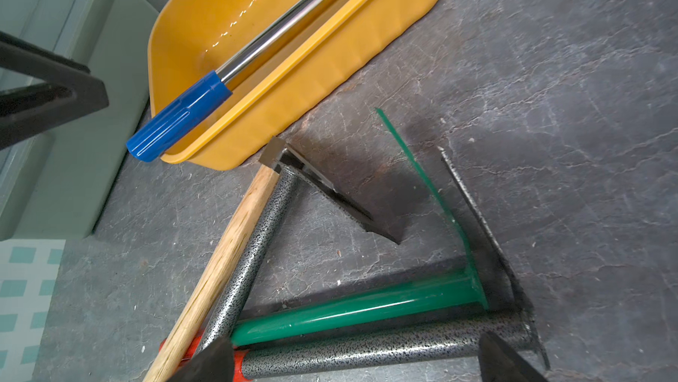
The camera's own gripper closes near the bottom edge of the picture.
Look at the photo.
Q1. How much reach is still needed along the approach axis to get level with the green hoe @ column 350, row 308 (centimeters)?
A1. 8.3

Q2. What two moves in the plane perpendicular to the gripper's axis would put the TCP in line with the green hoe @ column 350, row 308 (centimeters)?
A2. 0.4 to the left and 6.1 down

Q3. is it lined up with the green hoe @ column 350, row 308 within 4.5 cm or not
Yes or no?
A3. no

